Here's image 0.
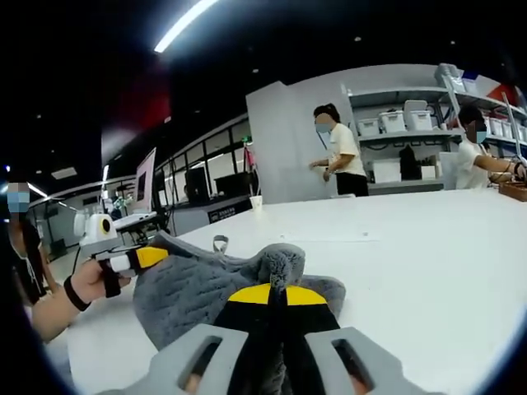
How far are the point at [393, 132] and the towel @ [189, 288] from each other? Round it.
Around 2.1 meters.
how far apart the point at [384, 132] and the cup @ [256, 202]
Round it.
Around 1.8 meters.
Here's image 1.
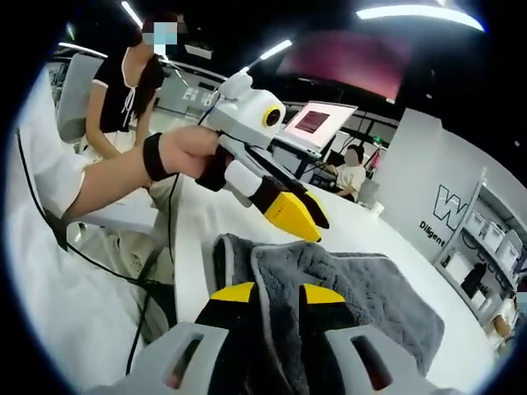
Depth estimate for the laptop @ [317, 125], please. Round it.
Around 0.6 meters.
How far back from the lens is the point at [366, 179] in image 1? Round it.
Around 2.4 meters.
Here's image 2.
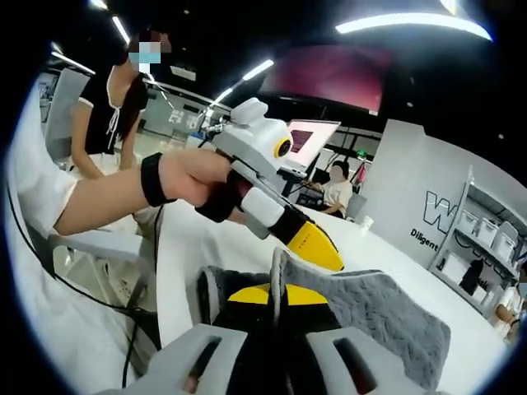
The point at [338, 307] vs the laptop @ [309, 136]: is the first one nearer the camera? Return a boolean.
True
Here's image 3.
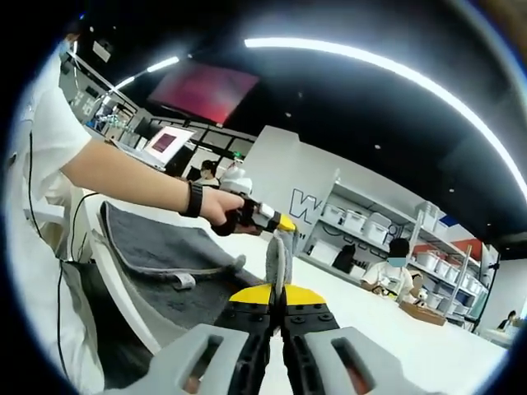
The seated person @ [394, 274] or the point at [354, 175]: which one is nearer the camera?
The seated person @ [394, 274].
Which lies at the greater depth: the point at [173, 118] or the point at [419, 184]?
The point at [173, 118].
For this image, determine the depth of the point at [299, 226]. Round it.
Around 2.9 meters.
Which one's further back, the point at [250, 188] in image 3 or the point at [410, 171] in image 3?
The point at [410, 171] in image 3.
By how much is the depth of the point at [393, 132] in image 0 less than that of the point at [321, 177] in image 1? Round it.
0.8 meters.
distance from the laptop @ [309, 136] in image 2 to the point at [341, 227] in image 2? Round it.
Around 0.4 meters.
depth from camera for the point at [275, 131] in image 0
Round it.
Around 2.6 meters.
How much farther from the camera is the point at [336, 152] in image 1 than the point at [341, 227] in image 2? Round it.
3.3 meters.
